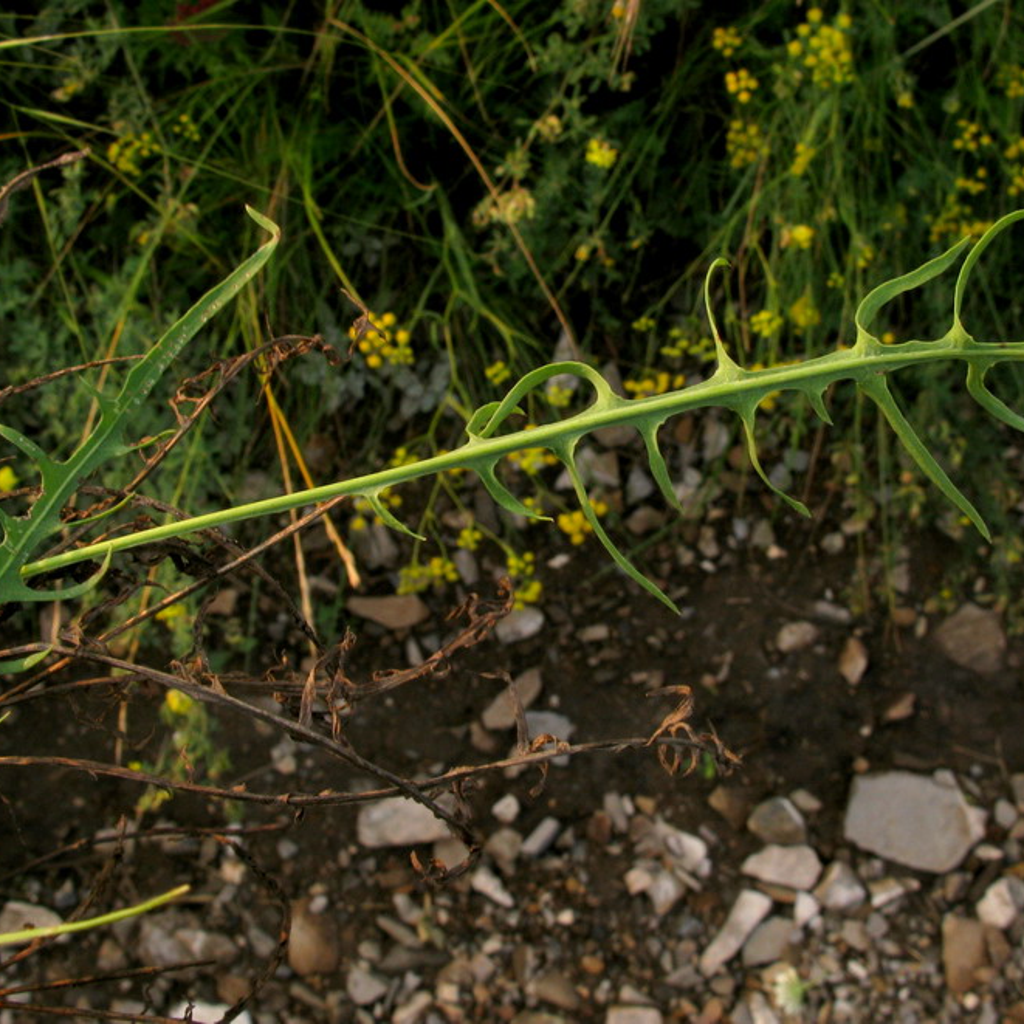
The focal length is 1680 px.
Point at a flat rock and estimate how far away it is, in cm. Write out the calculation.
Location: (913, 820)
Edges: (849, 804), (982, 837)
Apparent span = sqrt((982 - 849)^2 + (837 - 804)^2) = 137 px
True span ≈ 6.0 cm
Distance from the camera = focal length * true span / apparent span = 1680 * 6.0 / 137 = 73.6 cm
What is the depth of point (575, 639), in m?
0.756
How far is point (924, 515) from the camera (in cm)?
75.2
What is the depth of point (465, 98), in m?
0.712
